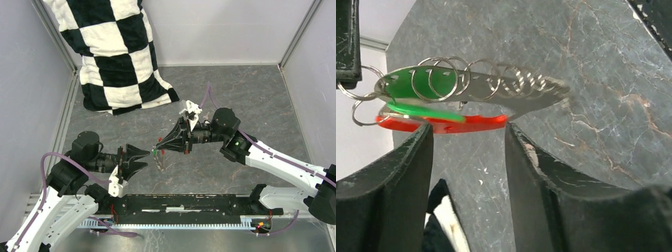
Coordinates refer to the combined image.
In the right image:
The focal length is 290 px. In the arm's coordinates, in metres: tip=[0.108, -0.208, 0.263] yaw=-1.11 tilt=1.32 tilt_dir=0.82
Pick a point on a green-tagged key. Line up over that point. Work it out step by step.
Green-tagged key: pixel (412, 81)
Going straight down, the gripper lands at: (666, 147)
Offset right in the image ≈ -0.010 m
Offset up in the image ≈ 0.024 m
Image right, in the arm's axes = (cos(yaw), sin(yaw)) = (cos(-1.11), sin(-1.11)) = (0.445, -0.896)
Image up, in the arm's axes = (-sin(yaw), cos(yaw)) = (0.896, 0.445)
Move = offset right · image right + offset up · image up = -0.010 · (0.445, -0.896) + 0.024 · (0.896, 0.445) = (0.017, 0.020) m
Goal = tip + move = (0.108, -0.208) + (0.017, 0.020) = (0.125, -0.188) m
Distance to move = √(0.017² + 0.020²) = 0.026 m
Lined up to begin with (within 0.02 m)? 0.026 ≥ 0.02, so no
